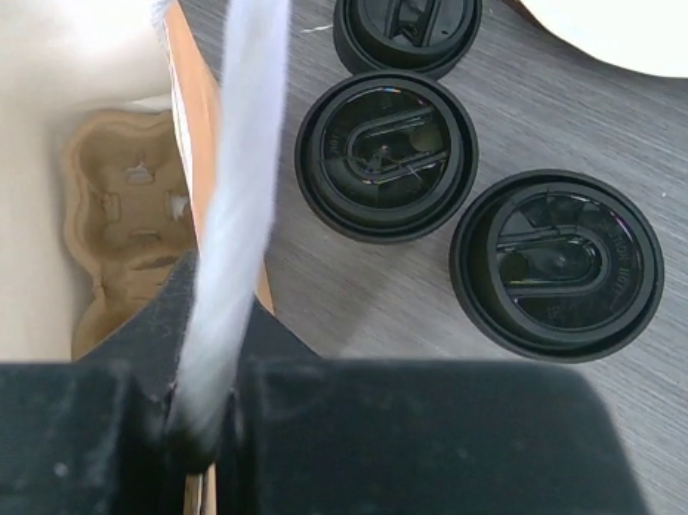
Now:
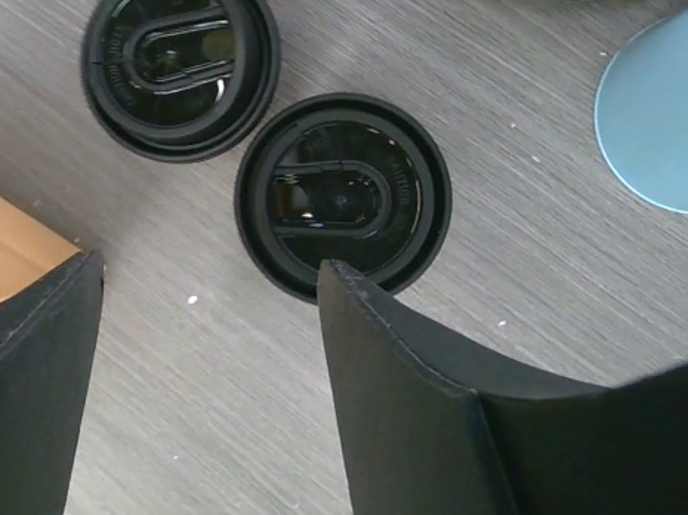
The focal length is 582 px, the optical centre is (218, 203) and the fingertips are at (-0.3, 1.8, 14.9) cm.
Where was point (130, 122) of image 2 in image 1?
[356, 209]
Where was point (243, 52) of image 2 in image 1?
[457, 138]
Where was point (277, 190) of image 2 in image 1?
[499, 258]
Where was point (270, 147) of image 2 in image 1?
[491, 217]
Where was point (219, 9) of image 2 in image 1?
[427, 107]
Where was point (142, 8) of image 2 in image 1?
[356, 113]
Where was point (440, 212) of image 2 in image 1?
[657, 266]
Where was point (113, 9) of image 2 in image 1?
[329, 117]
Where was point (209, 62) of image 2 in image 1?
[419, 153]
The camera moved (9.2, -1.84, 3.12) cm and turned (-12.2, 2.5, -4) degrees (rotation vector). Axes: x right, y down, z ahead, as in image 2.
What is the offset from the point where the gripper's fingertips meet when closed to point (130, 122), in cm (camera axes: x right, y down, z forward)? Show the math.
Match in image 1: (356, 209)
Lens distortion: small
With the camera's turn undone = (356, 209) rotated by (12.2, -2.5, 4) degrees = (335, 93)
Shift in x = 335 - 130 = 205 px
Pixels from centre = 335 - 218 = 117 px
Depth = (focal length * move right - pixels from centre * move ahead) / shift = (582 * 9.2 - 117 * 3.12) / 205 = (5354.4 - 365.04) / 205 = 4989.36 / 205 = 24.3 cm
Right of the camera = (x - centre x) * depth / focal length = (130 - 218) * 24.3 / 582 = -3.7 cm
Down from the camera = (y - centre y) * depth / focal length = (122 - 203) * 24.3 / 582 = -3.4 cm
Offset = (right, down, depth) - fingertips = (-3.7, -3.4, 24.3) - (-0.3, 1.8, 14.9) = (-3.4, -5.2, 9.4) cm
Is that point where the fingertips would close? no
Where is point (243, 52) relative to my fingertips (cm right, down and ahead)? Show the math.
Match in image 1: (457, 138)
Lens distortion: small
With the camera's turn undone = (457, 138) rotated by (12.2, -2.5, 4) degrees = (446, 27)
Shift in x = 446 - 243 = 203 px
Pixels from centre = 446 - 218 = 228 px
Depth = (focal length * move right - pixels from centre * move ahead) / shift = (582 * 9.2 - 228 * 3.12) / 203 = (5354.4 - 711.36) / 203 = 4643.04 / 203 = 22.9 cm
Right of the camera = (x - centre x) * depth / focal length = (243 - 218) * 22.9 / 582 = 1.0 cm
Down from the camera = (y - centre y) * depth / focal length = (52 - 203) * 22.9 / 582 = -5.9 cm
Offset = (right, down, depth) - fingertips = (1.0, -5.9, 22.9) - (-0.3, 1.8, 14.9) = (1.3, -7.7, 8.0) cm
Is that point where the fingertips would close? no
